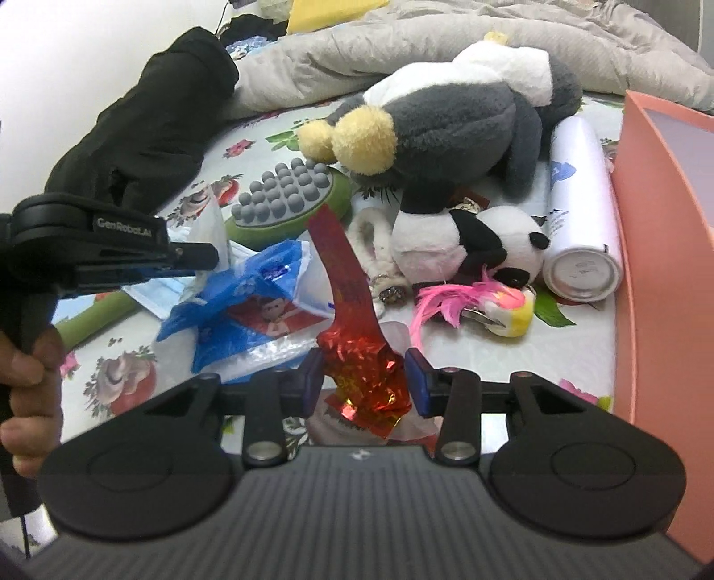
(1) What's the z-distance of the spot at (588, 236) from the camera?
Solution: Its depth is about 17.3cm.
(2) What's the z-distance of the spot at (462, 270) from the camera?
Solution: Its depth is about 20.8cm.
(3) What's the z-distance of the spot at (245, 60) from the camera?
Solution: Its depth is about 59.0cm.
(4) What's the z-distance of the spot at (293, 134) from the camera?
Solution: Its depth is about 45.2cm.
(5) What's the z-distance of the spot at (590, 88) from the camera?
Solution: Its depth is about 36.6cm.
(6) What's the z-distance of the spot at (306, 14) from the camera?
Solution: Its depth is about 116.1cm.
